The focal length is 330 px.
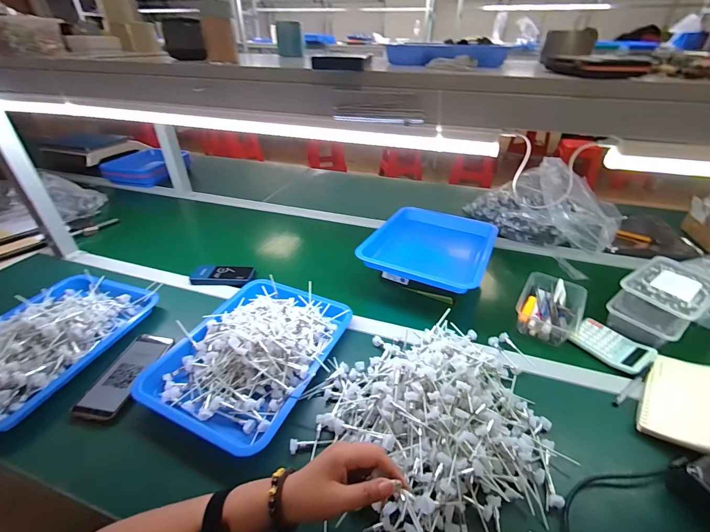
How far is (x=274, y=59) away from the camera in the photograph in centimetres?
76.9

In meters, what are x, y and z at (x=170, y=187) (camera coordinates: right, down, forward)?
(-0.703, -0.298, 1.279)

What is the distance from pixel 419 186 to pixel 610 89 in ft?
3.54

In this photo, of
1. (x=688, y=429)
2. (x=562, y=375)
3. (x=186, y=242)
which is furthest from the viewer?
(x=186, y=242)

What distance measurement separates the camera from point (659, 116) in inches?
15.41

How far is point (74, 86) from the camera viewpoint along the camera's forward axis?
0.66m

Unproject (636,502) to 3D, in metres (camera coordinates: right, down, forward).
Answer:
(0.377, 0.317, 0.435)

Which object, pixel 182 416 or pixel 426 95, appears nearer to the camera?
pixel 426 95

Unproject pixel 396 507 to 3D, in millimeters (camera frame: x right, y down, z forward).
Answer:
(51, 298, 404)

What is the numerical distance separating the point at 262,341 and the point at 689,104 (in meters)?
0.65

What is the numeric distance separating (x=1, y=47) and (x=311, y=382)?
915 mm

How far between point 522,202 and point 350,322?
24.40 inches

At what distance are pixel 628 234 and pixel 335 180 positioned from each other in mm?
1050

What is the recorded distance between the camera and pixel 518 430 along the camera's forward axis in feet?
1.60

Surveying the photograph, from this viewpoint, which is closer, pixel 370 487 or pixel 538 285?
pixel 370 487

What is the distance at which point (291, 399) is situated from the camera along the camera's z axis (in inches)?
20.44

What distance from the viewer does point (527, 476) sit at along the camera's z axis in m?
0.43

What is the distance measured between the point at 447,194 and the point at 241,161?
105.7 cm

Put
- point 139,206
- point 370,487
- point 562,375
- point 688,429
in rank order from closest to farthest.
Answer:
point 370,487 → point 688,429 → point 562,375 → point 139,206

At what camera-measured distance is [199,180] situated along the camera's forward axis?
162.1cm

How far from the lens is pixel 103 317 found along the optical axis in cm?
67.4

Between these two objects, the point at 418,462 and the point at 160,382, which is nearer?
the point at 418,462

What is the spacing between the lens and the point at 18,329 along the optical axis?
0.60 meters
